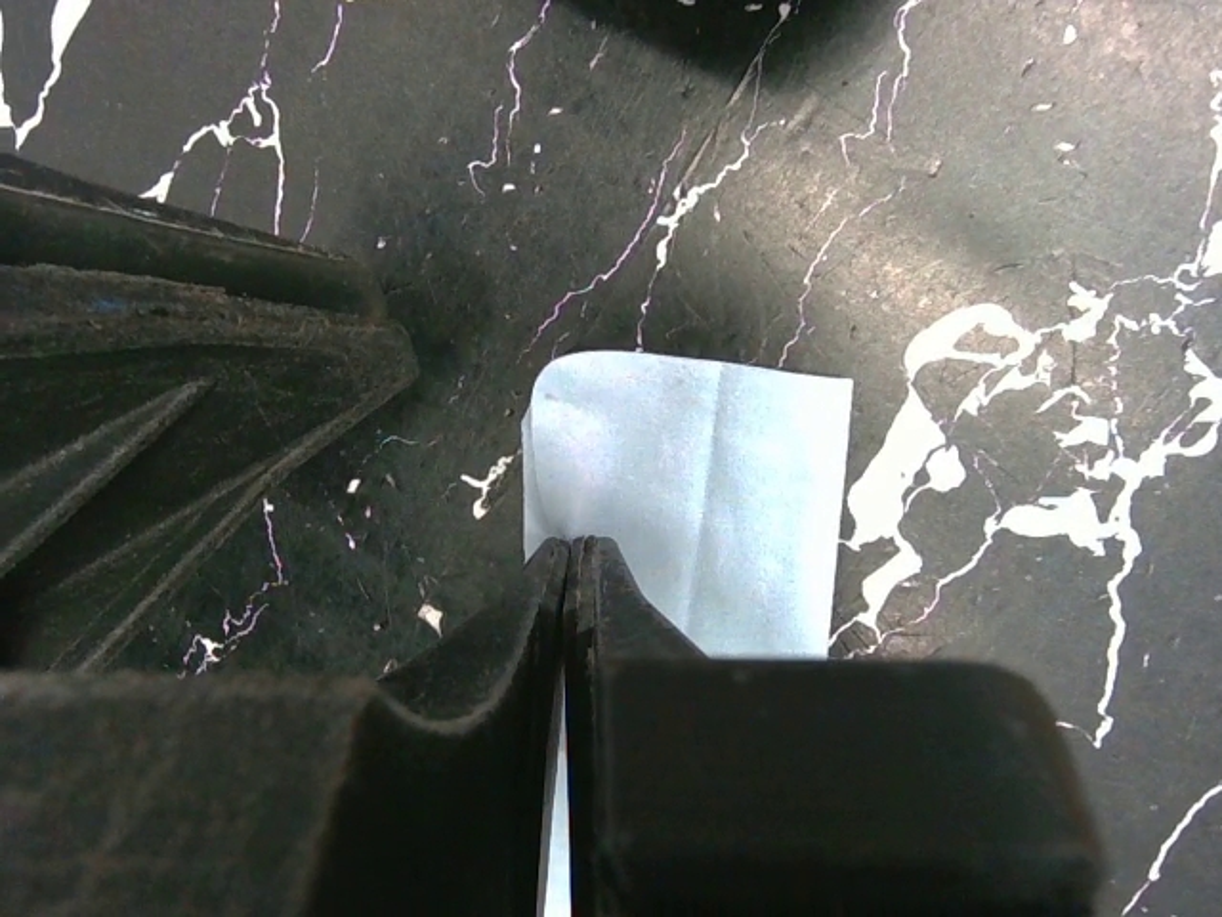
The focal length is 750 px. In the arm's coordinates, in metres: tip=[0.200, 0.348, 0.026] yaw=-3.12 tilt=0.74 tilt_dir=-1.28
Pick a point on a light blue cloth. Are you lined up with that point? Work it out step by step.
Light blue cloth: pixel (711, 493)
Where the gripper would land, going straight down: (584, 536)
Offset right in the picture ~ 0.027 m
Offset up in the picture ~ 0.011 m
Picture right, in the arm's axes = (cos(yaw), sin(yaw)) = (cos(-3.12), sin(-3.12)) = (-1.000, -0.022)
Picture up, in the arm's axes = (-sin(yaw), cos(yaw)) = (0.022, -1.000)
Move = offset right * picture right + offset up * picture up = 0.027 * (-1.000, -0.022) + 0.011 * (0.022, -1.000) = (-0.027, -0.012) m
Goal = tip + move = (0.200, 0.348) + (-0.027, -0.012) = (0.173, 0.336) m
Distance to move = sqrt((-0.027)**2 + (-0.012)**2) = 0.030 m
Lined up (within 0.02 m)? 0.030 >= 0.02, so no
